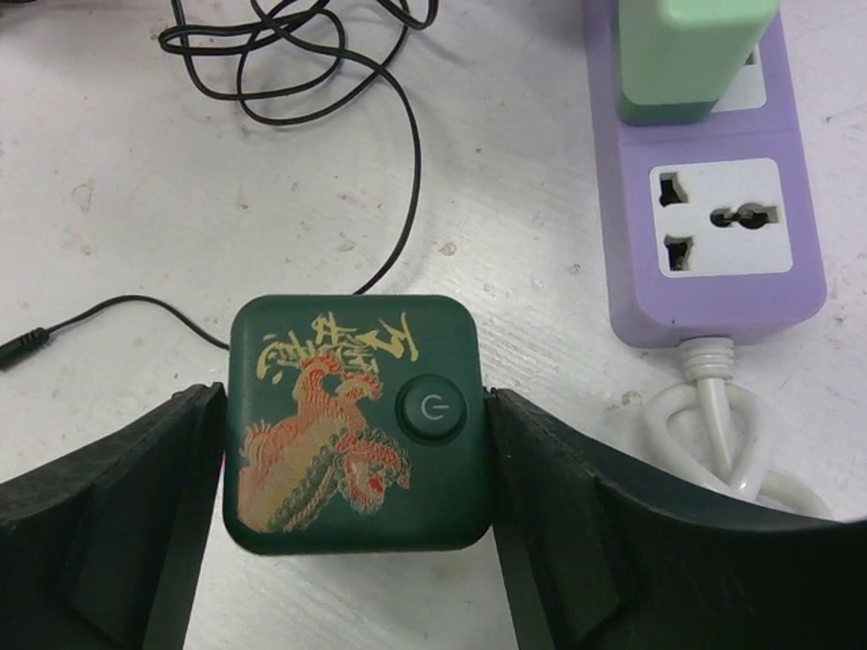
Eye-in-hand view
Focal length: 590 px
1. If a waterline drawn on the image rose steadily from its bottom edge, which of the purple socket strip or the green plug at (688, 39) would it reach last?
[1] the green plug
[2] the purple socket strip
[1] the green plug
2. For the slowest grab of the purple socket strip, should the gripper parked at the right or left edge of the picture be used?
[1] right
[2] left
[2] left
